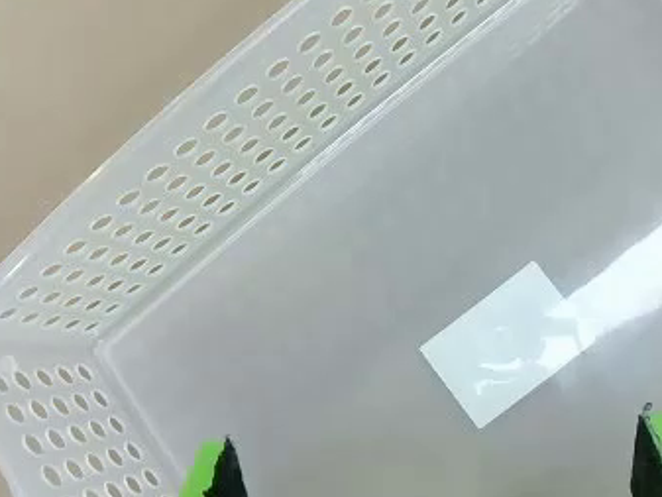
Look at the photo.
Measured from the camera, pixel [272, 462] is 253 mm away.
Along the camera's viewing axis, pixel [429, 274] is 245 mm out.
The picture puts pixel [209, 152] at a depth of 217 mm.
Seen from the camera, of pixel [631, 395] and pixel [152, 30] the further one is pixel [152, 30].
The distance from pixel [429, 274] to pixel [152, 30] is 154 mm.
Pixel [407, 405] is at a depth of 242 mm.
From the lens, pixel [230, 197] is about 249 mm away.
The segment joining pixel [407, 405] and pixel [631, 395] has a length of 77 mm.
